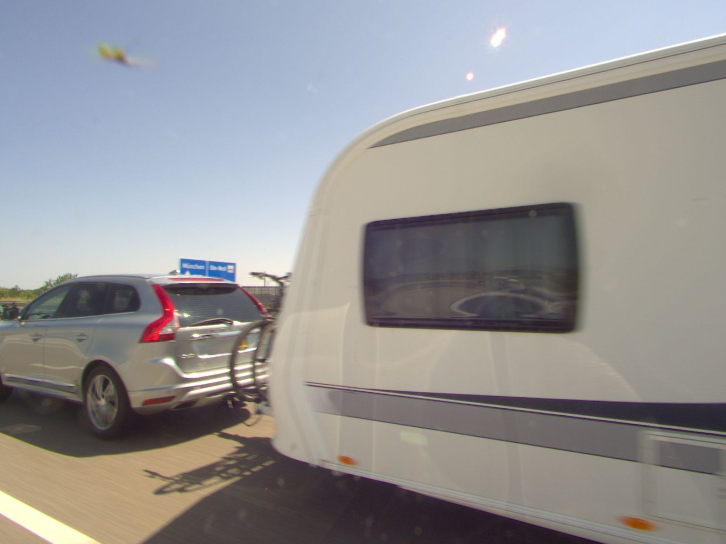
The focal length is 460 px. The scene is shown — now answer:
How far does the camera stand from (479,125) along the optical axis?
91.8 inches

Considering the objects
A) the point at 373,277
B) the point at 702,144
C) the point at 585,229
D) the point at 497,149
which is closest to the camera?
the point at 702,144

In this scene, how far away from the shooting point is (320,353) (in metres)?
4.32

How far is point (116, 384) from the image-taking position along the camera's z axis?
4.42 meters

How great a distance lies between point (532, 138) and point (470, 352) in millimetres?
1076

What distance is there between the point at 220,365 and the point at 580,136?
9.93 feet

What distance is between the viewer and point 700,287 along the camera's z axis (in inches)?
78.7

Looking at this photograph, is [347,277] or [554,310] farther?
[347,277]

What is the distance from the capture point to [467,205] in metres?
2.45

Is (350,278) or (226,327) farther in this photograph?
(226,327)

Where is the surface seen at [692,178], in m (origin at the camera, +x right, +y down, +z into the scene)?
(1.39, -0.38, 1.95)

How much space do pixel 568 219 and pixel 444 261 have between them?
25.0 inches

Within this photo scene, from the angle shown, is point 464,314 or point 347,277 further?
point 347,277

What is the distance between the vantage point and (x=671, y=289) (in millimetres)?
2042

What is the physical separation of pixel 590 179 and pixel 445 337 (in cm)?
102

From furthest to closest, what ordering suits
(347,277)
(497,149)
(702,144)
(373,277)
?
(347,277) > (373,277) > (497,149) > (702,144)

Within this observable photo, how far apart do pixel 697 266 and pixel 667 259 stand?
0.37ft

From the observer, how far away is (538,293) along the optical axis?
2.33 meters

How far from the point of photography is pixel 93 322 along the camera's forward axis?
5.05m

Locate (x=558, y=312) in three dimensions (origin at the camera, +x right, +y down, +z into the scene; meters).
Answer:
(0.97, 0.19, 2.28)

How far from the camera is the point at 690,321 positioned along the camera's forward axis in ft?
6.72

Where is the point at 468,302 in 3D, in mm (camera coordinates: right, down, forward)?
(559, 156, 2431)

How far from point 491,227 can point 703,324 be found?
1005 millimetres
